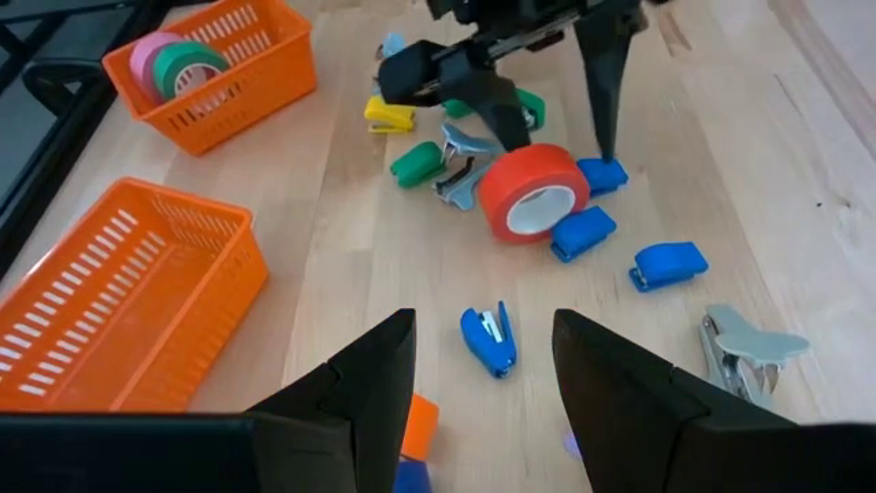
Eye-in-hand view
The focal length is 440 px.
To get the red roll @ <534, 189> sliding toward the pink tape @ <153, 41>, which side of it do I hit, left or right, camera view?
Right
Between the red roll @ <534, 189> and the pink tape @ <153, 41>, which has the smaller pixel column number, counting from the image's left edge: the pink tape @ <153, 41> or the red roll @ <534, 189>?
The pink tape
Which side of the green tape roll @ <184, 55> do I put my fingers on to slide it farther from the gripper, left or right, in the camera view?
Right
Making a collage where they overlap and the real depth order is kept, which of the green tape roll @ <184, 55> or the red roll @ <534, 189> goes behind?
The green tape roll
Is the orange basket @ <123, 314> closer to the image's left edge than to its right edge?
Yes
